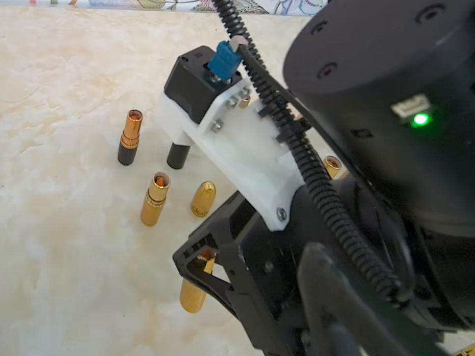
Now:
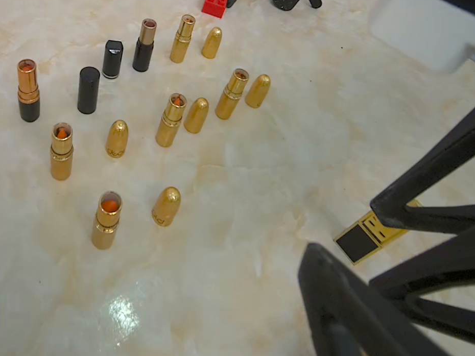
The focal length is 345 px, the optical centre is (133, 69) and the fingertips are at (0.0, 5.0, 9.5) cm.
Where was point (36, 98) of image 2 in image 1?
[135, 145]
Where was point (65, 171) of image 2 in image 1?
[153, 218]
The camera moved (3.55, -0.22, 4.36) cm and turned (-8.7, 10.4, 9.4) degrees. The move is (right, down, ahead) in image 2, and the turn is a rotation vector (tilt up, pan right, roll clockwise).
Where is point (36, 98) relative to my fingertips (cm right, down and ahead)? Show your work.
Same point in image 1: (135, 145)
Lens distortion: small
With the camera's turn undone = (135, 145) rotated by (8.7, -10.4, -9.4) degrees = (81, 96)
Parallax in x = 81 - 36 = 45 px
Pixels from centre = 81 - 133 = -52 px
Depth = (focal length * move right - pixels from centre * move ahead) / parallax = (345 * 3.55 - (-52) * 4.36) / 45 = (1224.75 - (-226.72)) / 45 = 1451.47 / 45 = 32.3 cm
Right of the camera ~ -9.1 cm
Down from the camera ~ 2.5 cm
From the fingertips = (right, down, depth) - fingertips = (-9.1, 2.5, 32.3) - (0.0, 5.0, 9.5) = (-9.1, -2.5, 22.8) cm
Between the fingers? no
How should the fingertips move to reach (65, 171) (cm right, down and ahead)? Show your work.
Same point in image 1: (153, 218)
Lens distortion: small
With the camera's turn undone = (153, 218) rotated by (8.7, -10.4, -9.4) degrees = (110, 159)
Parallax in x = 110 - 65 = 45 px
Pixels from centre = 110 - 133 = -23 px
Depth = (focal length * move right - pixels from centre * move ahead) / parallax = (345 * 3.55 - (-23) * 4.36) / 45 = (1224.75 - (-100.28)) / 45 = 1325.03 / 45 = 29.4 cm
Right of the camera ~ -5.8 cm
Down from the camera ~ 8.1 cm
From the fingertips = (right, down, depth) - fingertips = (-5.8, 8.1, 29.4) - (0.0, 5.0, 9.5) = (-5.8, 3.1, 19.9) cm
Between the fingers? no
